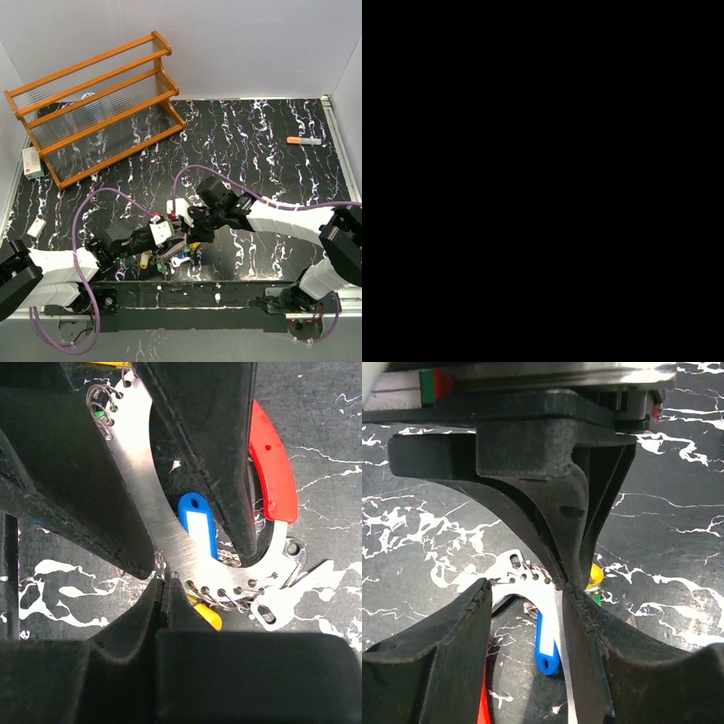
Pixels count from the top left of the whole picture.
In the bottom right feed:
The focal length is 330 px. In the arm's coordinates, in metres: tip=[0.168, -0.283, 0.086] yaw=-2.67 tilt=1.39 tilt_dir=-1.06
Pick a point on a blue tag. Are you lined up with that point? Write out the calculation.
Blue tag: pixel (547, 641)
Where the gripper would land if lowered straight down: (525, 584)
Offset right in the image ~ 0.002 m
Offset up in the image ~ -0.012 m
Image right, in the arm's axes = (cos(yaw), sin(yaw)) = (cos(-2.67), sin(-2.67)) = (-0.891, -0.454)
Image up, in the arm's axes = (-sin(yaw), cos(yaw)) = (0.454, -0.891)
Move = offset right * image right + offset up * image up = 0.002 * (-0.891, -0.454) + (-0.012) * (0.454, -0.891) = (-0.007, 0.010) m
New position = tip + move = (0.168, -0.283) + (-0.007, 0.010) = (0.161, -0.273) m
Length of the move = sqrt((-0.007)**2 + 0.010**2) = 0.012 m
Lined up (within 0.02 m)? 0.012 < 0.02, so yes
